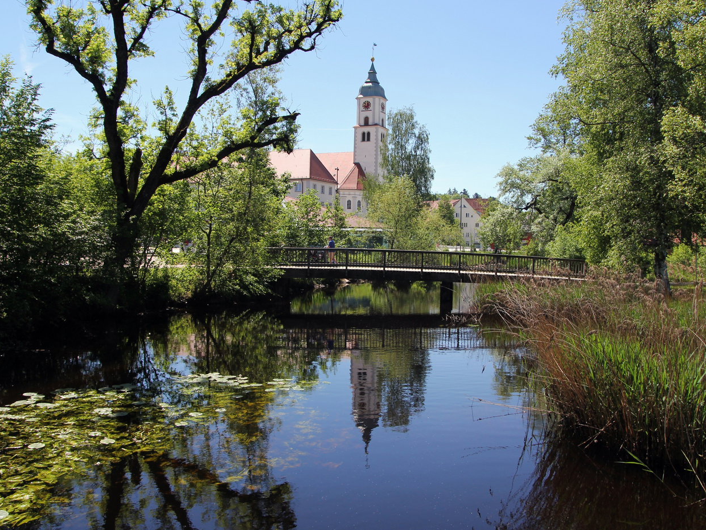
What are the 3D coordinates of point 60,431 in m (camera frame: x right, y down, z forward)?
(-3.39, 1.92, 6.64)

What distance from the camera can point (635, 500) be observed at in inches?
197

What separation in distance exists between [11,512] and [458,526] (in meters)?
3.68

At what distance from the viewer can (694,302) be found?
590 centimetres

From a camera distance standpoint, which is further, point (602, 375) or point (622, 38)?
point (622, 38)

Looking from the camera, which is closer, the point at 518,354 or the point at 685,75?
the point at 518,354

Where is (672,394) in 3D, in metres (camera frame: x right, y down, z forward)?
(2.88, 1.17, 5.05)

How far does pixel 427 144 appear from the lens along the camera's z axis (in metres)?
47.6

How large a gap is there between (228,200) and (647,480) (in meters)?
15.6

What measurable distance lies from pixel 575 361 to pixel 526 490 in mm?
1558

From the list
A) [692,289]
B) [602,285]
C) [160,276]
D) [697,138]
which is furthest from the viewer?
[160,276]

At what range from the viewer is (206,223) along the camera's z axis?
1892cm

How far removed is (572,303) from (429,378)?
2756 mm

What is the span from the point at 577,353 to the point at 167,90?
1484 cm

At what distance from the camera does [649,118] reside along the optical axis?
53.5 feet

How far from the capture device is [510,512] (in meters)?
4.96

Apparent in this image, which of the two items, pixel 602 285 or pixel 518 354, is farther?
pixel 518 354

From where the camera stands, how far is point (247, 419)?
733cm

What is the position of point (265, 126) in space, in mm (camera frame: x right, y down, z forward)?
(-2700, -4290, 17415)

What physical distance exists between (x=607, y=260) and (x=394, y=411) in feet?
42.1

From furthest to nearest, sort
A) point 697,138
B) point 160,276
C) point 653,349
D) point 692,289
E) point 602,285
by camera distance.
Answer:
point 160,276 > point 697,138 > point 692,289 > point 602,285 > point 653,349

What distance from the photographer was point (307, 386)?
9353 mm

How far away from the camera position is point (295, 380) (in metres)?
9.69
